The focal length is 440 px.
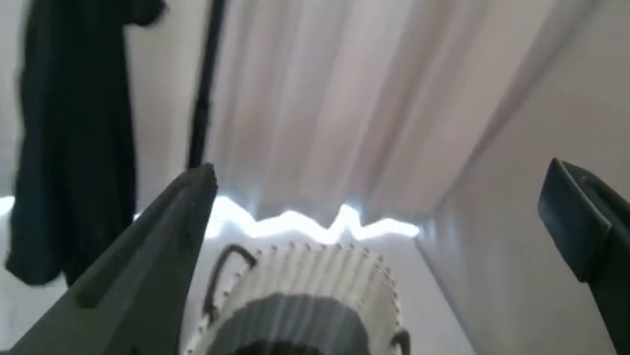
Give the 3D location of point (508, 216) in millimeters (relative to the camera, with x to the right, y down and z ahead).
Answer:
(615, 121, 1335)

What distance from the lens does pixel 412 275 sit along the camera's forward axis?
151.9 cm

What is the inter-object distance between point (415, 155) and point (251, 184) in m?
0.54

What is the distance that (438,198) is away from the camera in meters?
1.59

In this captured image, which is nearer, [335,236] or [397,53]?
[397,53]

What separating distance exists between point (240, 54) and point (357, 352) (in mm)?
752

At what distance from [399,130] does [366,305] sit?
1.917 feet

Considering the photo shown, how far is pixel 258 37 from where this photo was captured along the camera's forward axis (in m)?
1.06

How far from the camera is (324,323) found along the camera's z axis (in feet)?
3.33

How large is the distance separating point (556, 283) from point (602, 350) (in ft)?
0.66

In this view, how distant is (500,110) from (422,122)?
0.890 ft

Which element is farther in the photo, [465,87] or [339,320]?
[465,87]

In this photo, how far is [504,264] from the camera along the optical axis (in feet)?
4.34

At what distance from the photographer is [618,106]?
107.3 cm

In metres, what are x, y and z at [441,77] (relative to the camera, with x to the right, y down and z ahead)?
(0.363, -0.286, 1.227)

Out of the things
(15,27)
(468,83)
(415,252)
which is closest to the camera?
(15,27)

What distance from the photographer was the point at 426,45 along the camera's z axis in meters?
1.16

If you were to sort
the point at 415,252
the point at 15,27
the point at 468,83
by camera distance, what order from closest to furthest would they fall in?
the point at 15,27
the point at 468,83
the point at 415,252

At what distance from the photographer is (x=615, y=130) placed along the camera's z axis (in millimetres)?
1071

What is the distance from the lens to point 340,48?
43.92 inches

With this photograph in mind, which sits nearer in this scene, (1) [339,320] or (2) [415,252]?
(1) [339,320]

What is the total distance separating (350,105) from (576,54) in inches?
26.53

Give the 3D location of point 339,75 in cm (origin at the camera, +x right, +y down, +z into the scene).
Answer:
(6.8, -27.4, 116.6)
